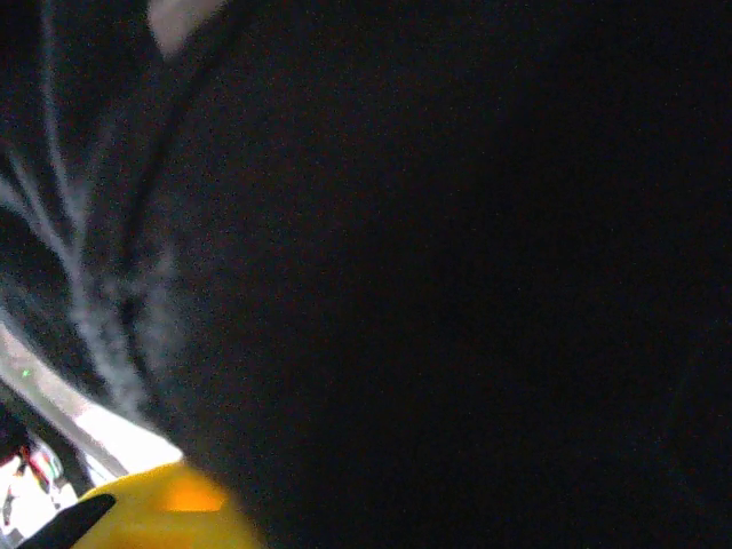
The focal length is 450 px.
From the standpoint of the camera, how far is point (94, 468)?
299mm

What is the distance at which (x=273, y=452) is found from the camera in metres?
0.07

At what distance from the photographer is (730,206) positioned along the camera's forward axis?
5.2 cm

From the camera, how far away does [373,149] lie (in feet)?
0.20

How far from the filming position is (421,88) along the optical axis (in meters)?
0.06

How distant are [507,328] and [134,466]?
24.5 centimetres

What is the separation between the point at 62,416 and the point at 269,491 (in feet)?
0.94

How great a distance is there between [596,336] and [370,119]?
4.2cm

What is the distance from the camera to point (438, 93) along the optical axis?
0.06 m

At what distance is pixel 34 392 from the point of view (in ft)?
0.98

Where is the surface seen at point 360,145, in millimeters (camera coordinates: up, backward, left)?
(18, -61, 0)

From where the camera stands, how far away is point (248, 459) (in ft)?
0.23

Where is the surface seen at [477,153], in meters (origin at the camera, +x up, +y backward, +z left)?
(0.016, -0.058, -0.015)
